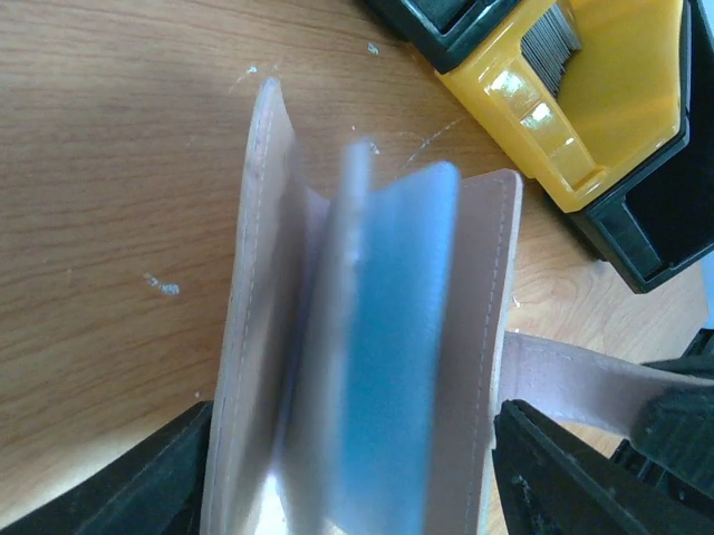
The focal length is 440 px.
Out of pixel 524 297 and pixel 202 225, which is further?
pixel 524 297

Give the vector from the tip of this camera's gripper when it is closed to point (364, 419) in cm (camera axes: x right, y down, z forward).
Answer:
(0.1, 0.3, 1.3)

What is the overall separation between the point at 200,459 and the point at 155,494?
0.02 metres

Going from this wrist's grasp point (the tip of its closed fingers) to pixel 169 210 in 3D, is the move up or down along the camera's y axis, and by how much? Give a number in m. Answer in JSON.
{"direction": "up", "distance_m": 0.053}

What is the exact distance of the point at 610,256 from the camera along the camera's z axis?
0.29 m

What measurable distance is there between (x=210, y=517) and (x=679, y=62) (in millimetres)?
307

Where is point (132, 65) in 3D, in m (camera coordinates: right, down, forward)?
(-0.066, -0.061, 0.129)

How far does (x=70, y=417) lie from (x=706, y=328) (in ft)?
2.26

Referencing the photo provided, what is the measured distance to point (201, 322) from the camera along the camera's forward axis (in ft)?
0.45

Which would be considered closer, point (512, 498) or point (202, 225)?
point (512, 498)

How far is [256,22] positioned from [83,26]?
59 mm

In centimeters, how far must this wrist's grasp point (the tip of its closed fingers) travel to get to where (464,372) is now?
2.7

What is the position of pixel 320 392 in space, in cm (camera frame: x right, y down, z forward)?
(-0.9, 3.3, 11.5)

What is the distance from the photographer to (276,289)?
10.6 cm

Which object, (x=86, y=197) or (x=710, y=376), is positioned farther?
(x=86, y=197)

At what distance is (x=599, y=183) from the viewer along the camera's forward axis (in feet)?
0.78

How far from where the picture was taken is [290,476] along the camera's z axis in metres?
0.12

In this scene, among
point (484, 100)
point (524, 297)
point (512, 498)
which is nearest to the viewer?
point (512, 498)

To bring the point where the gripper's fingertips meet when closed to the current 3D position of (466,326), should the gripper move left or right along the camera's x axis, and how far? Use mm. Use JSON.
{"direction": "right", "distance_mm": 25}

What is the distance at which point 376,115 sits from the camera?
0.19 meters

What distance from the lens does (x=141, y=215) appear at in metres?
0.13

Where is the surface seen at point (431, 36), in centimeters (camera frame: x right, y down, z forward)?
(3.1, -9.2, 17.2)

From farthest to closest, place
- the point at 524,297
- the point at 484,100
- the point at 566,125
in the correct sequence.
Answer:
the point at 524,297 > the point at 566,125 > the point at 484,100

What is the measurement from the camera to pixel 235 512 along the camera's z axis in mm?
84

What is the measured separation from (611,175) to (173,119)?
22.2 cm

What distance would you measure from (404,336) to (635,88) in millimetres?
235

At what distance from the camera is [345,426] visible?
4.33 inches
